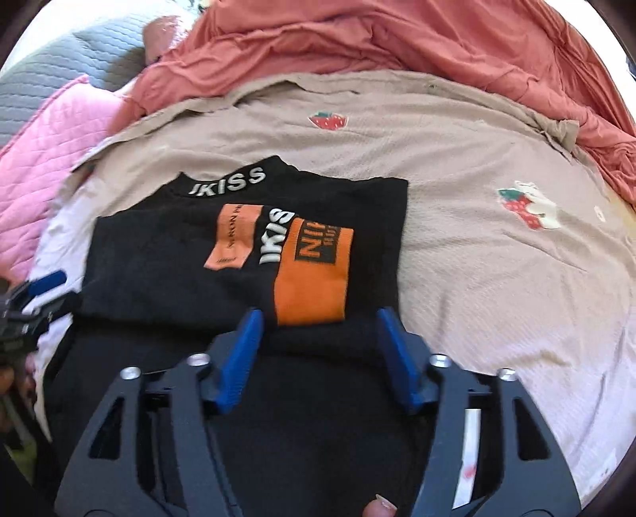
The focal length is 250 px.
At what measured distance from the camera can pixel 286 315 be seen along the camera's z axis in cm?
16.7

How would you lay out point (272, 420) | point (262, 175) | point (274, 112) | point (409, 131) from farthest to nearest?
point (274, 112) → point (409, 131) → point (262, 175) → point (272, 420)

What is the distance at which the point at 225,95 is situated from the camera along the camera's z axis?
41.4 centimetres

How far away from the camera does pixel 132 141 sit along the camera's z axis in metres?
0.386

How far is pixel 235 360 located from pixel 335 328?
95 mm

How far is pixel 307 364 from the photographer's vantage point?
0.155 meters

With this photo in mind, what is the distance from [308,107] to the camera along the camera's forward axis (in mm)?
365

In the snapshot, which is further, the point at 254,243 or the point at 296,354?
the point at 254,243

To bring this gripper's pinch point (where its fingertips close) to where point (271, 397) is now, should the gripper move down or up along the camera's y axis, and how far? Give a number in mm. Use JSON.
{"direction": "down", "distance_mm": 60}

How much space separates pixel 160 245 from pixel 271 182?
0.134 m

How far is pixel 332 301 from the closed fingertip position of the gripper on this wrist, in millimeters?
41

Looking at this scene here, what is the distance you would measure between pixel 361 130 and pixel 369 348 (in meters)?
0.277

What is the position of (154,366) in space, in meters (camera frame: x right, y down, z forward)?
(-0.134, 0.093, 0.152)

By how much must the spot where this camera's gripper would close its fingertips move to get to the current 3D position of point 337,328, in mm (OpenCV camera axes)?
(13, 15, 35)

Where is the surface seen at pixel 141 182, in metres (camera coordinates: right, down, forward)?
(-0.286, -0.116, 0.310)

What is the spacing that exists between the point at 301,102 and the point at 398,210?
30.5 cm

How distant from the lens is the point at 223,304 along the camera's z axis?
170 millimetres

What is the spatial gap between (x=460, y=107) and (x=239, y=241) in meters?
0.424

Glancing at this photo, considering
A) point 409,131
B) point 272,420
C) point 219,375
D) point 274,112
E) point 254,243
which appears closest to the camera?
point 219,375

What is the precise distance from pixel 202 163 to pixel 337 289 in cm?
26.6

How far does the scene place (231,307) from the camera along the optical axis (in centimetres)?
16.8

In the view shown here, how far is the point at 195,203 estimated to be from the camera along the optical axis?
249 millimetres

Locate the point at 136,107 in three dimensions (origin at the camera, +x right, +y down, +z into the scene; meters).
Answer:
(-0.566, -0.456, 0.503)

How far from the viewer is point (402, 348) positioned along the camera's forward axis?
0.287ft

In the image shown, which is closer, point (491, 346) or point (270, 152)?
point (491, 346)

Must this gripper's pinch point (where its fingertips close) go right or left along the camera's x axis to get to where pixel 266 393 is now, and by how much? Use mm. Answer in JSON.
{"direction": "left", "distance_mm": 36}

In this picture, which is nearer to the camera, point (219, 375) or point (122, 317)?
point (219, 375)
